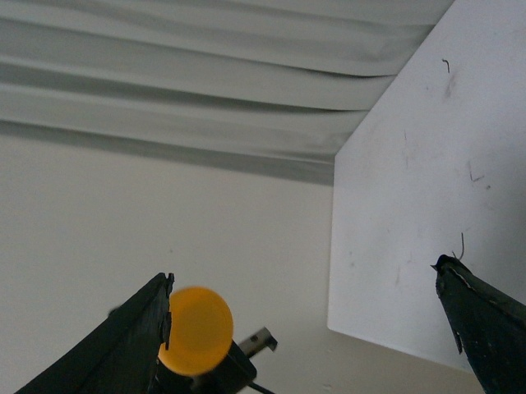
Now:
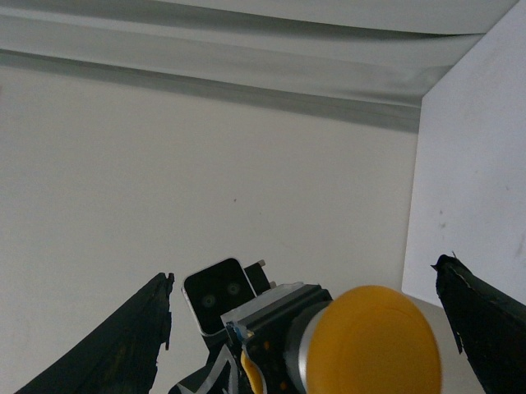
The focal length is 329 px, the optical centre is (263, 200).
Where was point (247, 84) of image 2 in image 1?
[184, 144]
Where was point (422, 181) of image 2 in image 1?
[337, 227]
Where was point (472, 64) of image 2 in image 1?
[364, 132]
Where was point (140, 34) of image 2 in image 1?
[84, 101]
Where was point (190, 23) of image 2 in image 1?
[130, 94]
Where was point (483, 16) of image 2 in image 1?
[364, 99]
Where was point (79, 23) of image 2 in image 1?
[24, 90]
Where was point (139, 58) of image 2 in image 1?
[82, 120]
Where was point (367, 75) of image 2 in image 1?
[287, 138]
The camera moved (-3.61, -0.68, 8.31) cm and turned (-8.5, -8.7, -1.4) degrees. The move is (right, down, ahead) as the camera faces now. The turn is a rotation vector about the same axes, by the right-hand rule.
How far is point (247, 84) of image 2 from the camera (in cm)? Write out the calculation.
Same point in image 1: (184, 144)
Lens distortion: small
Without the rotation = (184, 144) rotated by (8.5, 8.7, 1.4) degrees = (235, 93)
Disparity in x = 235 - 247 = -12 px
Pixels from centre = 235 - 263 = -28 px
Depth = (focal length · move right - pixels from centre · move ahead) / disparity = (329 · (-3.61) - (-28) · 8.31) / (-12) = (-1187.69 - (-232.68)) / (-12) = -955.01 / (-12) = 79.6 cm
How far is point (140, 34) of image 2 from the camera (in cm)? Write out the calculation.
Same point in image 1: (84, 101)
Lens distortion: small
Without the rotation = (84, 101) rotated by (8.5, 8.7, 1.4) degrees = (139, 50)
Disparity in y = 50 - 34 = 16 px
Pixels from centre = 50 - 200 = -150 px
Depth = (focal length · move down - pixels from centre · move ahead) / disparity = (329 · (-0.68) - (-150) · 8.31) / 16 = (-223.72 - (-1246.5)) / 16 = 1022.78 / 16 = 63.9 cm
